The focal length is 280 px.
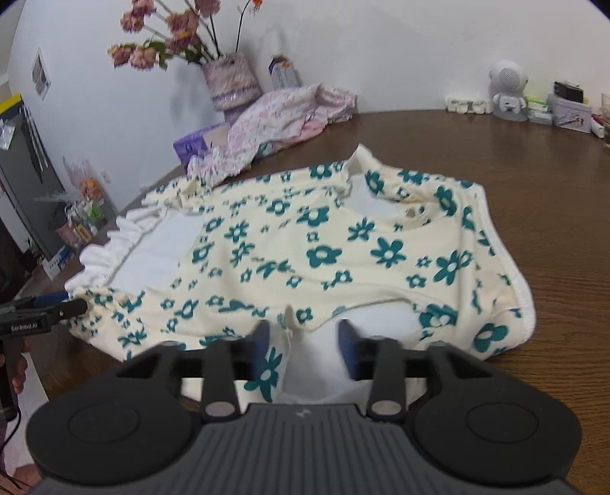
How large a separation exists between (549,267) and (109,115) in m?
1.62

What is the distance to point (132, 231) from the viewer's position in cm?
40.4

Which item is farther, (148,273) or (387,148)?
(387,148)

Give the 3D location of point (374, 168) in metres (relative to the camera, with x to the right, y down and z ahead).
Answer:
(0.070, -0.091, 0.273)

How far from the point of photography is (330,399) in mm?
137

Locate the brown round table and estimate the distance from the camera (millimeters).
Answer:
(514, 160), 302 millimeters

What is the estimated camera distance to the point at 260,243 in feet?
0.94

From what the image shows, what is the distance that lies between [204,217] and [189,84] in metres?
0.72

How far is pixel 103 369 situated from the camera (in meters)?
0.21

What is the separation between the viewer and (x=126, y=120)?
3.315 ft

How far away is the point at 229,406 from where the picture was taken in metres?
0.06

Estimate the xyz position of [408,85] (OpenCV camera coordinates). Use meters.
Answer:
(0.245, -0.409, 0.554)

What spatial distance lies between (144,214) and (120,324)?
0.25 meters

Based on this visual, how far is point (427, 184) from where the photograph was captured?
24.4 centimetres

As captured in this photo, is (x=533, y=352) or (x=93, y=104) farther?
(x=93, y=104)

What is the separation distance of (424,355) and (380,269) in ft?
0.44

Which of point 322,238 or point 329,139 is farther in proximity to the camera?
point 329,139

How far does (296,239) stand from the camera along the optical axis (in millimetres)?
269
